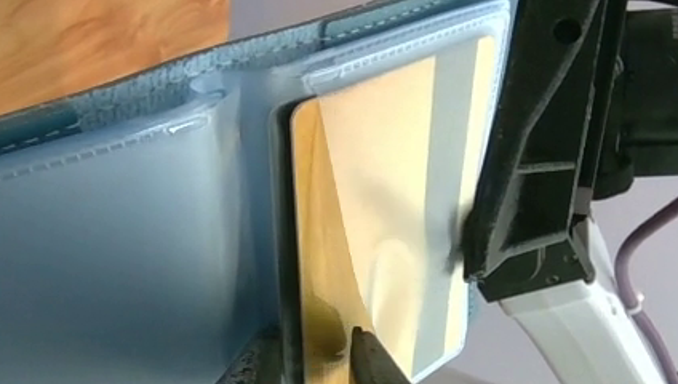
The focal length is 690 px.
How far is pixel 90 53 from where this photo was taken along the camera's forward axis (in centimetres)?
43.6

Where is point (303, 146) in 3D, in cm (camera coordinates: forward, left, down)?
(11.8, 0.6, -0.7)

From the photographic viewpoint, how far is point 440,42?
0.436ft

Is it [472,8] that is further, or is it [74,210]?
[472,8]

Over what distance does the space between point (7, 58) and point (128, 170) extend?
0.294 m

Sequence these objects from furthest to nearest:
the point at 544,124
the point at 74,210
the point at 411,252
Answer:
the point at 544,124
the point at 411,252
the point at 74,210

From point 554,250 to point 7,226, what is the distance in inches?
11.44

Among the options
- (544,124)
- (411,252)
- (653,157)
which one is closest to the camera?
(411,252)

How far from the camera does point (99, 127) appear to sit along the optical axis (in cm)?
10.1

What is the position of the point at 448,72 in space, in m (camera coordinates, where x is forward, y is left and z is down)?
(0.139, -0.021, -0.023)

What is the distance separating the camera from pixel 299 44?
0.115 m

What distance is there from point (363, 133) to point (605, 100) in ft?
0.453

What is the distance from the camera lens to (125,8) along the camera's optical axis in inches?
18.62

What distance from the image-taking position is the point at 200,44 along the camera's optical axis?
24.39 inches

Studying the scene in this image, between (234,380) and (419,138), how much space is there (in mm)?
62

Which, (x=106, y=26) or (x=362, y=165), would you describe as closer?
(x=362, y=165)

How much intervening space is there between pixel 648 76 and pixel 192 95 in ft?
0.774

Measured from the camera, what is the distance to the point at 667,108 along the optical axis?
0.290m

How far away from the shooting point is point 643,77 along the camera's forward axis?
28.9 centimetres

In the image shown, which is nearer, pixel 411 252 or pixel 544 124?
pixel 411 252

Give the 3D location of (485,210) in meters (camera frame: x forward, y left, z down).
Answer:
(0.166, -0.035, 0.005)

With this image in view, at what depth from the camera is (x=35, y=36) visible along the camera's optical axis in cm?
37.4
